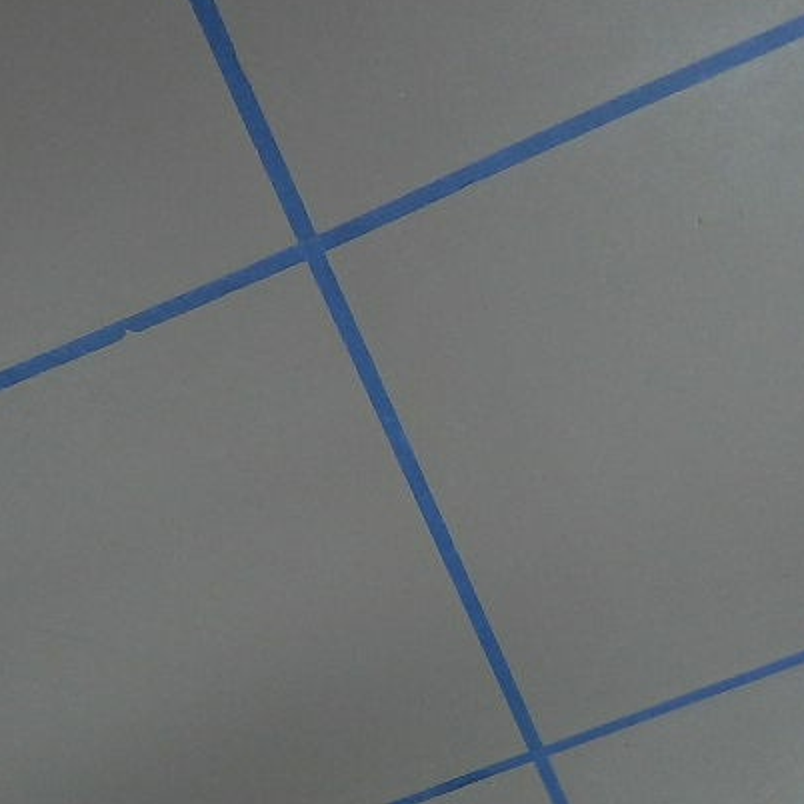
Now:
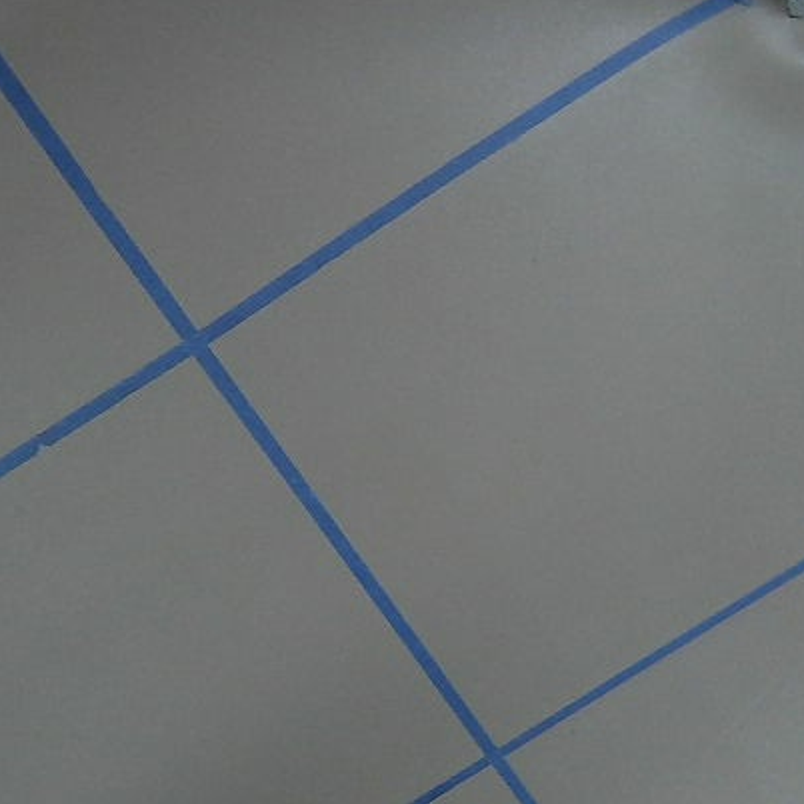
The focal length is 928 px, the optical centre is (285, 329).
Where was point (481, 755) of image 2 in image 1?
[524, 749]
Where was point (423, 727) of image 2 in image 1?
[470, 707]
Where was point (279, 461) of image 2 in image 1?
[375, 393]
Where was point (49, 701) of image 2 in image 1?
[87, 603]
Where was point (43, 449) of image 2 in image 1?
[129, 334]
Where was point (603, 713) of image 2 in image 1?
[663, 730]
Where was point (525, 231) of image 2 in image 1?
[698, 185]
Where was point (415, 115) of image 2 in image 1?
[604, 30]
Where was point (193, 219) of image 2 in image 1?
[336, 107]
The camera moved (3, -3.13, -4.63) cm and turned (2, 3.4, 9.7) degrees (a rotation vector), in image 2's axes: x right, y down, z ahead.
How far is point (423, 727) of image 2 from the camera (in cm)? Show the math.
In image 1: (470, 707)
Lens distortion: small
With the camera's turn undone = (470, 707) rotated by (-2, -3.4, -9.7) degrees = (479, 708)
Disparity in x = 479 - 423 = 56 px
Pixels from centre = 479 - 285 = 194 px
Depth = (focal length * move right - pixels from centre * move ahead) / disparity = (928 * 3 - 194 * (-4.63)) / 56 = (2784 - (-898.22)) / 56 = 3682.22 / 56 = 65.8 cm
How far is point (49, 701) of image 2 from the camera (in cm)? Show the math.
In image 1: (87, 603)
Lens distortion: small
With the camera's turn undone = (87, 603) rotated by (-2, -3.4, -9.7) degrees = (80, 677)
Disparity in x = 80 - 49 = 31 px
Pixels from centre = 80 - 285 = -205 px
Depth = (focal length * move right - pixels from centre * move ahead) / disparity = (928 * 3 - (-205) * (-4.63)) / 31 = (2784 - 949.15) / 31 = 1834.85 / 31 = 59.2 cm
